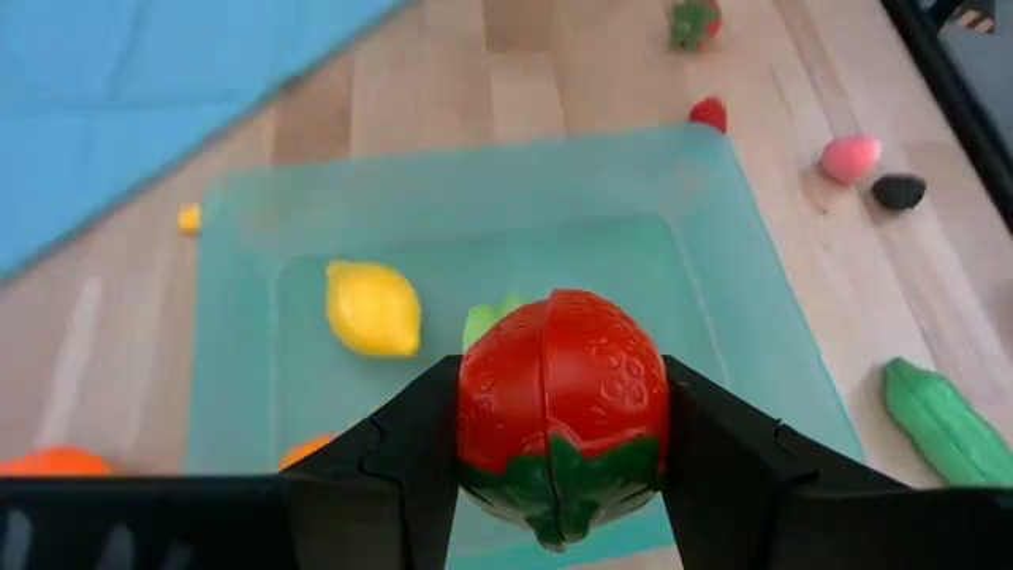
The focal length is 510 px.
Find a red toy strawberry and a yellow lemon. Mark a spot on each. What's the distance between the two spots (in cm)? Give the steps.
Red toy strawberry: at (562, 398), depth ≈ 8.3 cm
Yellow lemon: at (375, 309), depth ≈ 24.0 cm
Gap across the image ≈ 7.2 cm
Depth gap = 24.0 - 8.3 = 15.7 cm
Straight-line distance = sqrt(gap across the image^2 + depth gap^2) = sqrt(7.2^2 + 15.7^2) = 17.3 cm
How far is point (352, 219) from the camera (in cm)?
27.6
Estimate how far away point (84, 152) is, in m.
0.307
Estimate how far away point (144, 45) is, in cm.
34.4
